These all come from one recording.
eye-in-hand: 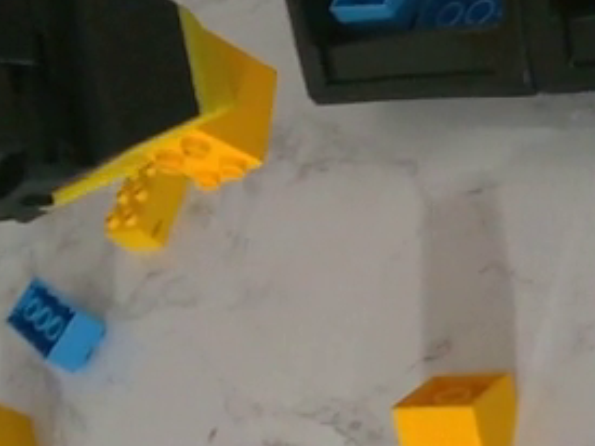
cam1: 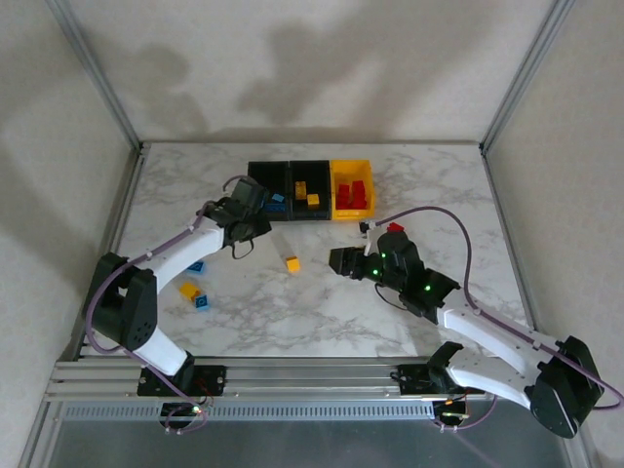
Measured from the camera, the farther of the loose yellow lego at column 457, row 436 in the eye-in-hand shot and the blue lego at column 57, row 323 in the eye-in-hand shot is the blue lego.
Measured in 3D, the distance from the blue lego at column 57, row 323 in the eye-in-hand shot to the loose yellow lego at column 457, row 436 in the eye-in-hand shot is 10.4 inches.
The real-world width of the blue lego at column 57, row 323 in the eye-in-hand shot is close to 1.2 inches.
